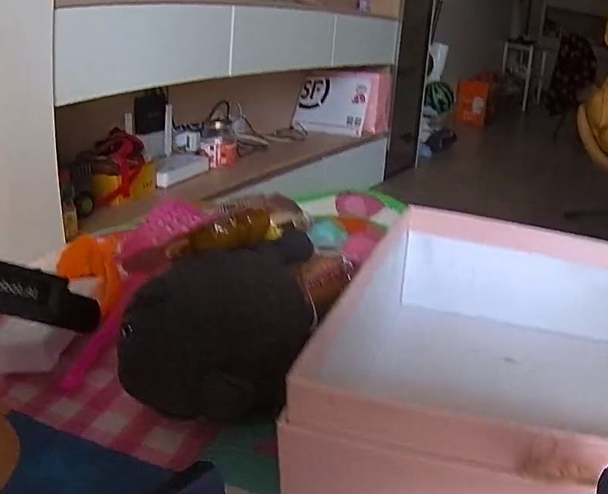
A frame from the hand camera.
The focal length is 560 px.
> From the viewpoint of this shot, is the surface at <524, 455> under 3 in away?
no
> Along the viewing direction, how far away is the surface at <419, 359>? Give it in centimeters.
The surface at <419, 359> sits about 30.4 cm away.
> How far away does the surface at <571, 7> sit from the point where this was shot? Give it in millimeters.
About 5493 mm.
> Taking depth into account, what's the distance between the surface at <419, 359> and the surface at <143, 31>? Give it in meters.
Close to 1.130 m.
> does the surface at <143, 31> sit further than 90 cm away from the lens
yes
